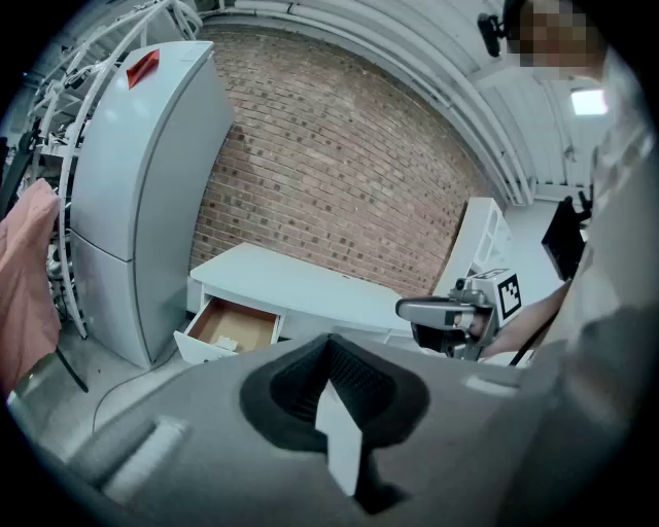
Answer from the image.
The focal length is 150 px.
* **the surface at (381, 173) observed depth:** 1.04 m
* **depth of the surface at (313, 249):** 1.09 m
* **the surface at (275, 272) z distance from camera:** 0.72 m
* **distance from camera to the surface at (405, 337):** 0.74 m
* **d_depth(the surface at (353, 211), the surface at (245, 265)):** 0.43 m
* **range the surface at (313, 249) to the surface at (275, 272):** 0.42 m
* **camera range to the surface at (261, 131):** 0.78 m
